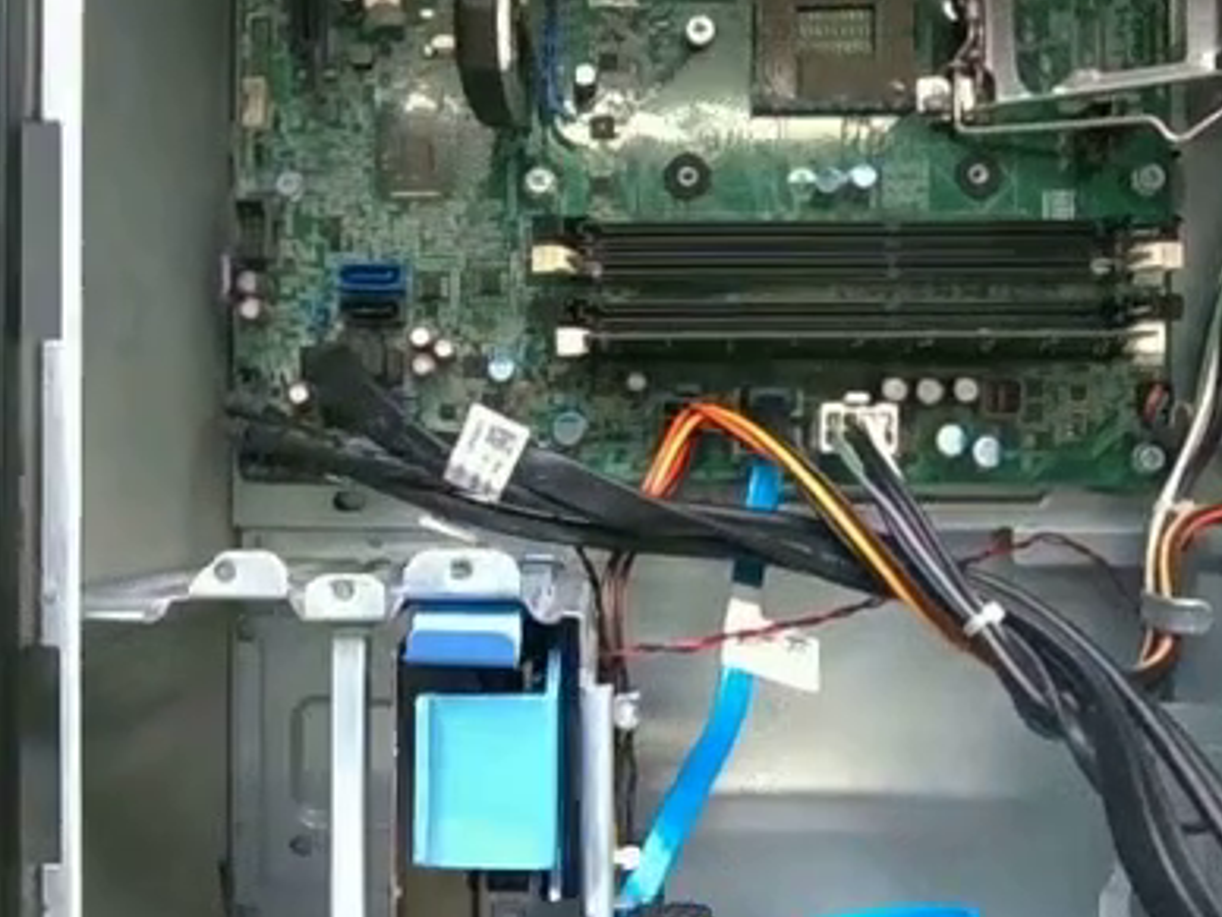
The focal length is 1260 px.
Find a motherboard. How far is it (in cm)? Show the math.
Position in the image: (688, 55)
Edges: (237, 102), (1163, 102)
Size in pixels = 1163 - 237 = 926 px
Physical size ~ 23.5 cm
Distance = focal length * physical size / size in pixels = 1260 * 23.5 / 926 = 32.0 cm
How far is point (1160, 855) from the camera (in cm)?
22.6
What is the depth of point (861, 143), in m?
0.33
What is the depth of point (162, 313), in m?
0.27
